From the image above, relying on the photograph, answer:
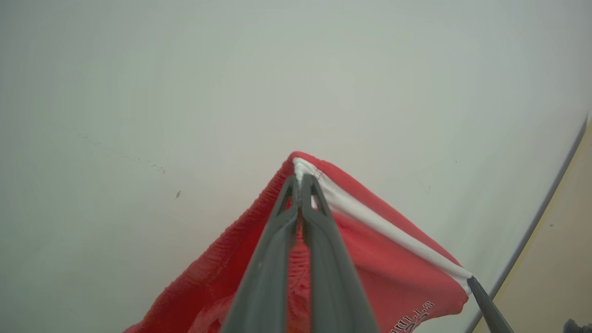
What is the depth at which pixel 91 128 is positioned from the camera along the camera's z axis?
22.7 centimetres

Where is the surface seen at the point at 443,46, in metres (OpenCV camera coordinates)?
(0.293, -0.263, 0.446)

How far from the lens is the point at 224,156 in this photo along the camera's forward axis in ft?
1.00

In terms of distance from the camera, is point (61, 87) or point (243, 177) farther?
point (243, 177)

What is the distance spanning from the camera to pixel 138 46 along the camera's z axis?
232mm

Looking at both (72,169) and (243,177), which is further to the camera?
(243,177)

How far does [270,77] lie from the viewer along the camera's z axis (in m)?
0.31

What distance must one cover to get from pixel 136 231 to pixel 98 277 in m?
0.07

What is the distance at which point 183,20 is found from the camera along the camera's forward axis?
24.7cm

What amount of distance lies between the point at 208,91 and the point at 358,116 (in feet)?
0.81

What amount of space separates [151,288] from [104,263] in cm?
6.6

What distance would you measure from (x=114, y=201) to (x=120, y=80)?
133 millimetres

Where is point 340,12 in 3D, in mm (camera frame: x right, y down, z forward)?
(61, -242, 327)

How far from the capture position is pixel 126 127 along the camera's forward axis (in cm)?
24.2

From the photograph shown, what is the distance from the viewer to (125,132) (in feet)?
0.80

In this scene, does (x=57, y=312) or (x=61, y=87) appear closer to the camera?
(x=61, y=87)

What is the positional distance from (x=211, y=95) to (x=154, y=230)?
184 millimetres

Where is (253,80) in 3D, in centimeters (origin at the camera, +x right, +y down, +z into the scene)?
(-6.0, -12.9, 30.0)

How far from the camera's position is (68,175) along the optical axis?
0.734ft

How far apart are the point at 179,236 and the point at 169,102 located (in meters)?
0.17

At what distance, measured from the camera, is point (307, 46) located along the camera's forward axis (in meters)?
0.32
